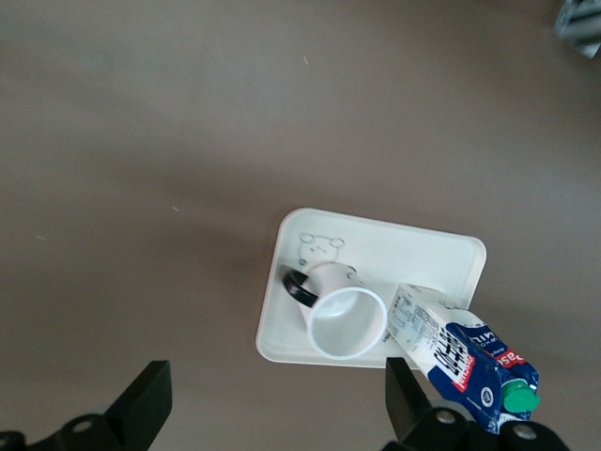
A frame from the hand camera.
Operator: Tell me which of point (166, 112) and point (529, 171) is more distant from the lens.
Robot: point (529, 171)
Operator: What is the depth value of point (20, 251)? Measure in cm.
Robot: 39.7
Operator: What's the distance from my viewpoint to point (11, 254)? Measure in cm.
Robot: 39.6
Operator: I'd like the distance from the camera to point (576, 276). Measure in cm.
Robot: 58.8
